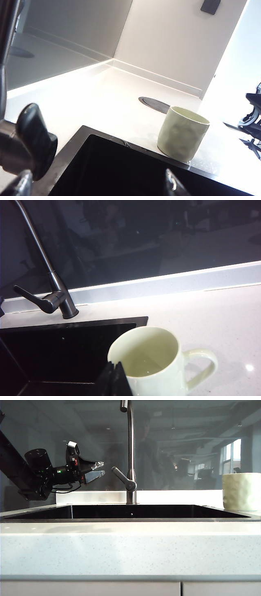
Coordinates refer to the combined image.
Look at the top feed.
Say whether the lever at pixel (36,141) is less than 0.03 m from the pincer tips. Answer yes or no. no
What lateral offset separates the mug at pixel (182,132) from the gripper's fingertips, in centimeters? right by 13.6 cm
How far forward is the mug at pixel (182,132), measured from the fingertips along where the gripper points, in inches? about 11.5 in
